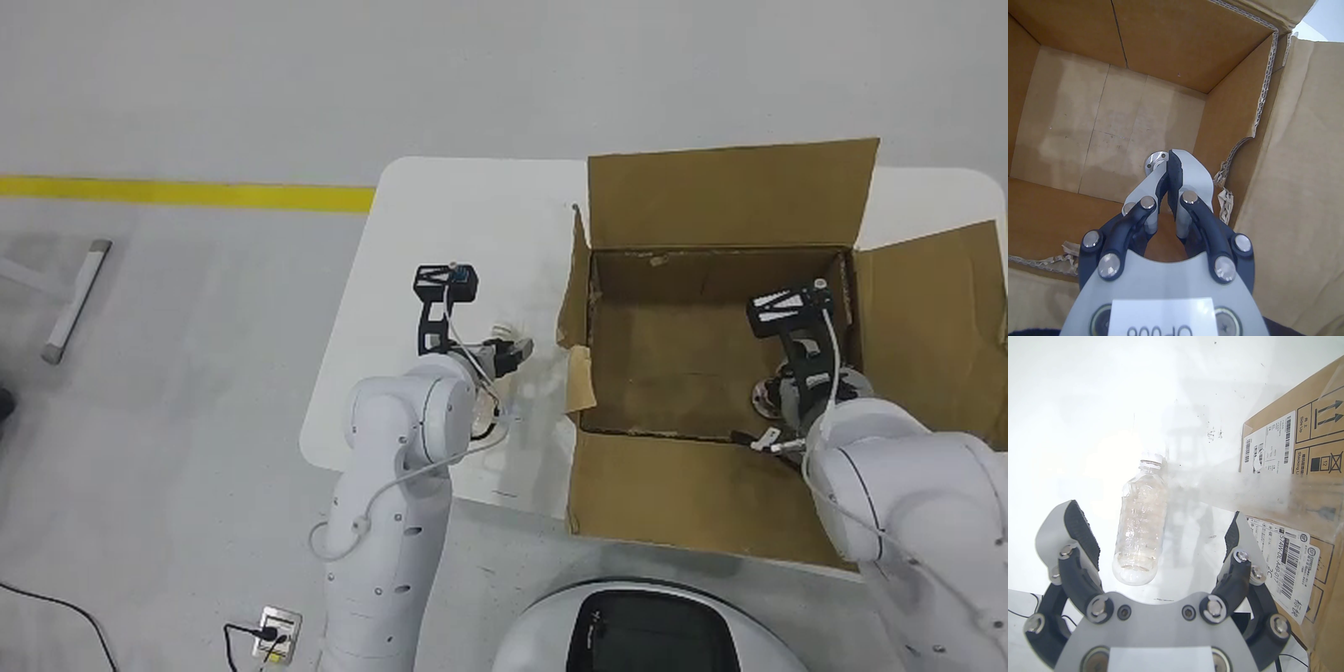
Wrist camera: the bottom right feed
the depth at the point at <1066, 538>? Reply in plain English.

Looks like 76 mm.

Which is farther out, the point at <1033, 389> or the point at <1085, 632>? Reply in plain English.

The point at <1033, 389>.

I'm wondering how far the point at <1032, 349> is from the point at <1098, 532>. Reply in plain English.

roughly 311 mm

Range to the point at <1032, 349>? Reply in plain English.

Approximately 185 mm.

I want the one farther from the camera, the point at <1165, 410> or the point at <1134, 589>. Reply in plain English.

The point at <1134, 589> is further.

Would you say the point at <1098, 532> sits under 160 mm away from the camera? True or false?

False.

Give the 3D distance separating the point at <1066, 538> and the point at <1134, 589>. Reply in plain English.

roughly 233 mm

